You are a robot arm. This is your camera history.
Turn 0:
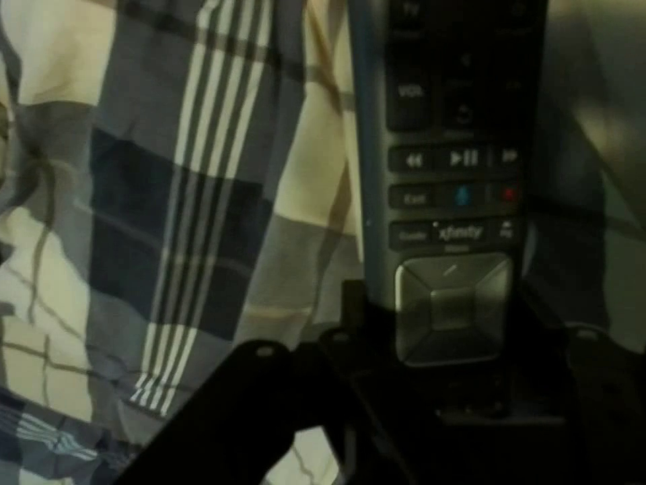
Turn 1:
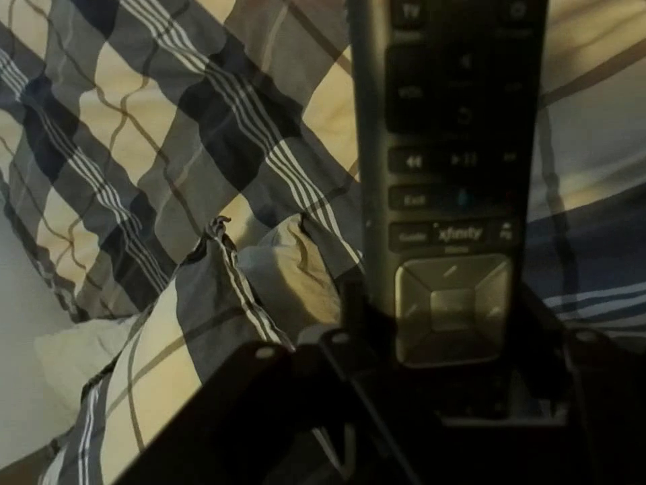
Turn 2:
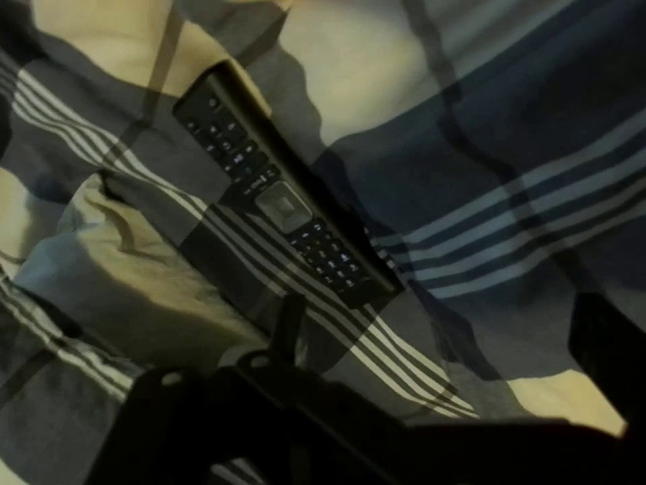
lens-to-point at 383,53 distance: 21.2 centimetres
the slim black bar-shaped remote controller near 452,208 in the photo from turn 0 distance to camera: 12.9 centimetres
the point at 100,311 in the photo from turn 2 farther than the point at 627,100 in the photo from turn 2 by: 19.2 centimetres
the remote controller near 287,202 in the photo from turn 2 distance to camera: 33.2 centimetres
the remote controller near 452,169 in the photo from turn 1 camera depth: 12.4 centimetres
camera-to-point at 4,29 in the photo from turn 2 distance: 33.9 centimetres
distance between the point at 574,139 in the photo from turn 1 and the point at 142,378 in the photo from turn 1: 39.5 centimetres
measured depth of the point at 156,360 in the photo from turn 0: 46.5 centimetres
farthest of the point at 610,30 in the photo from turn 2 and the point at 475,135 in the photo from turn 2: The point at 475,135 in the photo from turn 2
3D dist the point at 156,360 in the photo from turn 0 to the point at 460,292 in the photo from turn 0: 39.4 centimetres
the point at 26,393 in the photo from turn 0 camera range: 69.8 centimetres
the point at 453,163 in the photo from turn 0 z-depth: 12.5 centimetres
